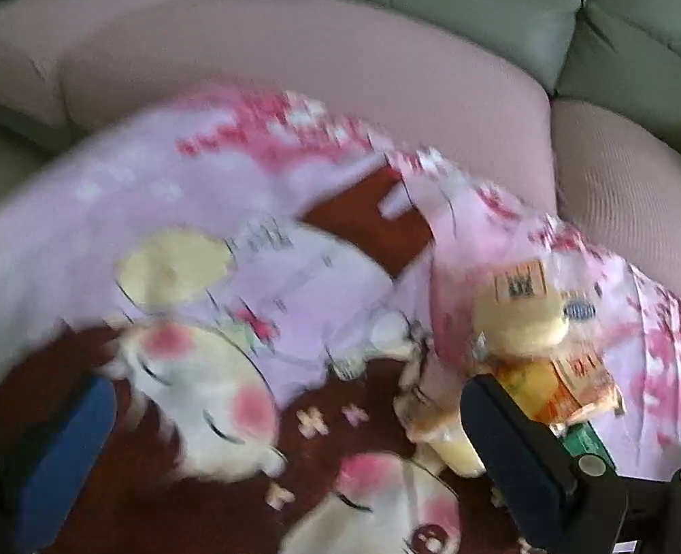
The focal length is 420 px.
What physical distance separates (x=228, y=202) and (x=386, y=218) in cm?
10.8

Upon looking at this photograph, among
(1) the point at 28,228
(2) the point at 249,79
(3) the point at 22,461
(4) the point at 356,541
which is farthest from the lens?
(2) the point at 249,79

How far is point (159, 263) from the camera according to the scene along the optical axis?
8.65 inches

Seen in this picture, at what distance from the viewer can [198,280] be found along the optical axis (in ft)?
0.716

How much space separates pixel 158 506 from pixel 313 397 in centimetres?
9.1

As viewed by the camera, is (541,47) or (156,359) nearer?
(156,359)

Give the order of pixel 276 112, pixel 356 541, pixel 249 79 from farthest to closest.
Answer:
1. pixel 249 79
2. pixel 276 112
3. pixel 356 541

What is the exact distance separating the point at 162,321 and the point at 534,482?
0.183m

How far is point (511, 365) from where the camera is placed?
20.5cm

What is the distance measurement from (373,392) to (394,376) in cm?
1.6

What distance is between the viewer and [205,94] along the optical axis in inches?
14.39

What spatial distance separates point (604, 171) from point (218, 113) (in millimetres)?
495

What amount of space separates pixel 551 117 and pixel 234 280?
734 millimetres

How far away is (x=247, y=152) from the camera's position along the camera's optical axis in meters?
0.307

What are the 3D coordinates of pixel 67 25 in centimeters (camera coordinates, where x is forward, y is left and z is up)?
(55.2, 49.5, 47.3)

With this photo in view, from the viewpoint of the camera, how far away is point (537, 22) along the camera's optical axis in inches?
27.75

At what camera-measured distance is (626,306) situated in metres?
0.295

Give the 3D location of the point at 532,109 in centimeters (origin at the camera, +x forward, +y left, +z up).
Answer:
(59.7, -32.3, 26.6)

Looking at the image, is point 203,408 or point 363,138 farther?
point 363,138

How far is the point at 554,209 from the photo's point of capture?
1.440 ft

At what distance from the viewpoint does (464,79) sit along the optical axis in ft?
1.843

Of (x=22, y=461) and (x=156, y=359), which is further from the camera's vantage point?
(x=156, y=359)

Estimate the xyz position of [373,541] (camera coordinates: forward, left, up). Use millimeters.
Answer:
(162, -19, -119)
